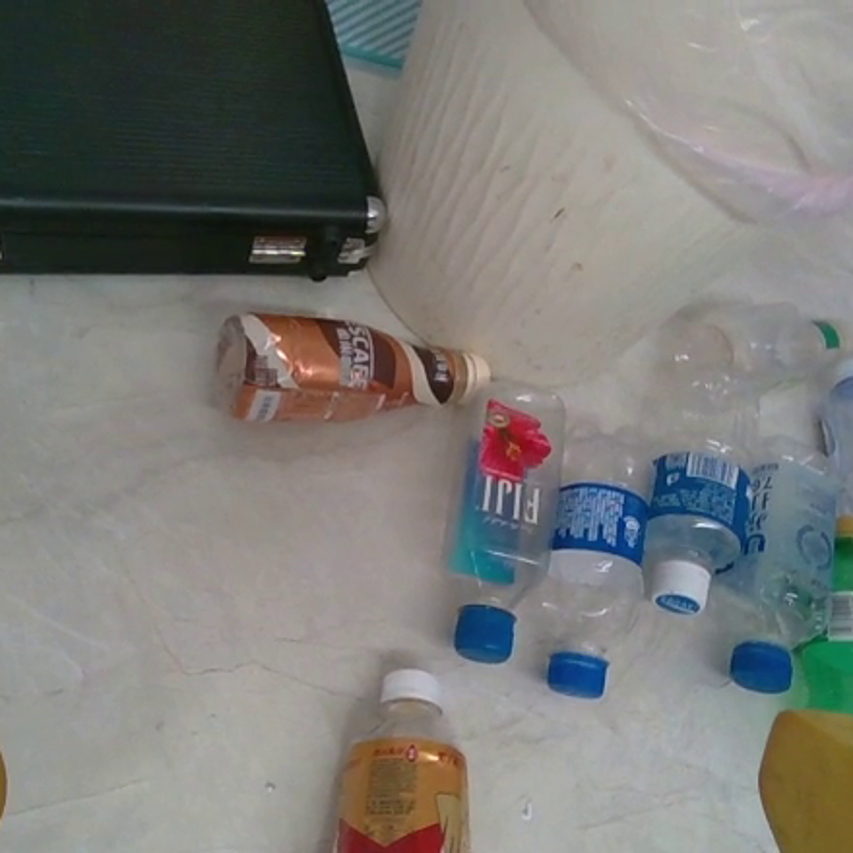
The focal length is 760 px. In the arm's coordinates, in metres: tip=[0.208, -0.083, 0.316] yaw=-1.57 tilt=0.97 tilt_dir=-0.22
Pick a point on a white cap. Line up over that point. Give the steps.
White cap: at (411, 687)
Spot straight below the gripper: (177, 831)
Offset right in the image ≈ 0.105 m
Offset up in the image ≈ 0.065 m
Image right, in the arm's axes = (cos(yaw), sin(yaw)) = (cos(-1.57), sin(-1.57)) = (0.001, -1.000)
Image up, in the arm's axes = (-sin(yaw), cos(yaw)) = (1.000, 0.001)
Move = offset right × image right + offset up × image up = 0.105 × (0.001, -1.000) + 0.065 × (1.000, 0.001) = (0.065, -0.105) m
New position = tip + move = (0.208, -0.083) + (0.065, -0.105) = (0.273, -0.188) m
Distance to move = √(0.065² + (-0.105)²) = 0.123 m
Already lined up (within 0.02 m)? 0.123 ≥ 0.02, so no
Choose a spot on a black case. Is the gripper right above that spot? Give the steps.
Black case: at (86, 117)
Spot straight below the gripper: (177, 831)
Offset right in the image ≈ -0.096 m
Offset up in the image ≈ 0.358 m
Image right, in the arm's axes = (cos(yaw), sin(yaw)) = (cos(-1.57), sin(-1.57)) = (0.001, -1.000)
Image up, in the arm's axes = (-sin(yaw), cos(yaw)) = (1.000, 0.001)
Move = offset right × image right + offset up × image up = -0.096 × (0.001, -1.000) + 0.358 × (1.000, 0.001) = (0.358, 0.096) m
New position = tip + move = (0.208, -0.083) + (0.358, 0.096) = (0.566, 0.013) m
Distance to move = √(0.358² + 0.096²) = 0.371 m
Lined up (within 0.02 m)? 0.371 ≥ 0.02, so no
